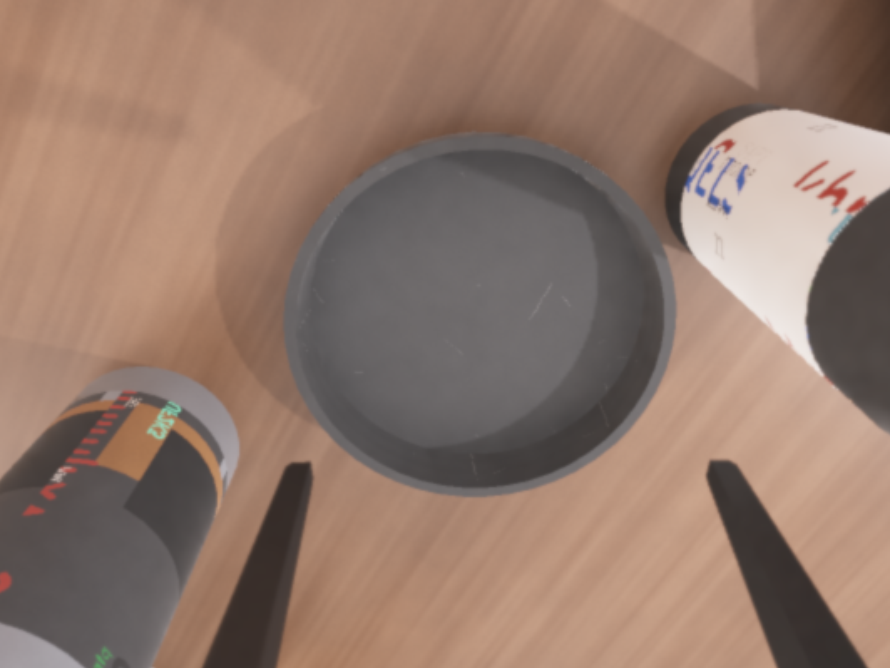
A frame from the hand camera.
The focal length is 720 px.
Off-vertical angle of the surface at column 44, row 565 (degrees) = 0
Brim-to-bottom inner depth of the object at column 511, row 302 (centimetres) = 1.6
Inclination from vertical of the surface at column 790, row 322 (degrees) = 0
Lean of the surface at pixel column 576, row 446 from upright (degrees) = 4
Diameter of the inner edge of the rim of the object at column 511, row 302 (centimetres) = 9.9
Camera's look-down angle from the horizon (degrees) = 66
